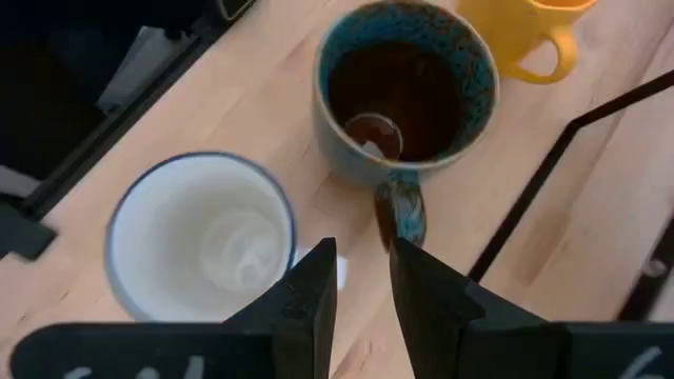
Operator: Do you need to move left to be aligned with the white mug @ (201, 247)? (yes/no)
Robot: Yes
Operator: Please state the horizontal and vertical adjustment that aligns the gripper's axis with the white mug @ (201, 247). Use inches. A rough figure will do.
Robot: It's 4 in to the left and 3 in down in the gripper's frame.
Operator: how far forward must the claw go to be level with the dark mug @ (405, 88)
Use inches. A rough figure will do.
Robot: 6 in in the pointing direction.
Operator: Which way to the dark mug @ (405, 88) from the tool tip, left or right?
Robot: Right, as far as I can tell.
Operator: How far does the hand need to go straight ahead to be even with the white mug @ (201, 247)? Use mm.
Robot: Roughly 119 mm ahead of the tips.
